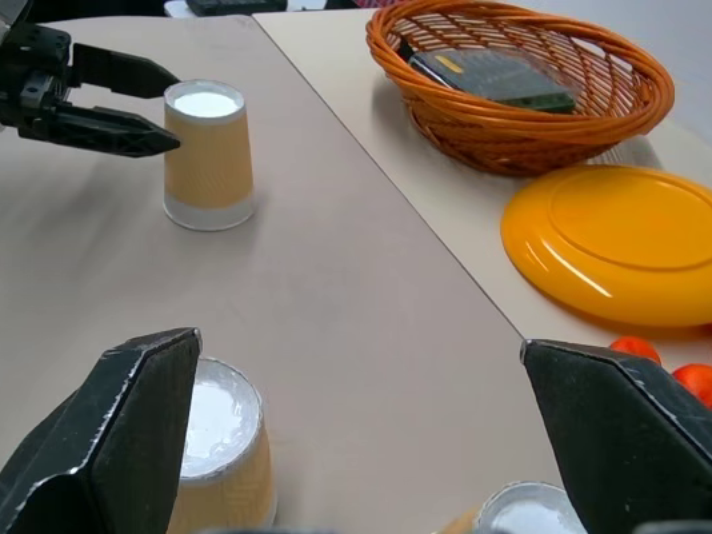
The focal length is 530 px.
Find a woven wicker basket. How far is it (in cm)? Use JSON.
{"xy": [624, 87], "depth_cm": 52.2}
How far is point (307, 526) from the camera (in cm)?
26.1
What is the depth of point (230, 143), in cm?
35.5
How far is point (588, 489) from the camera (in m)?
0.08
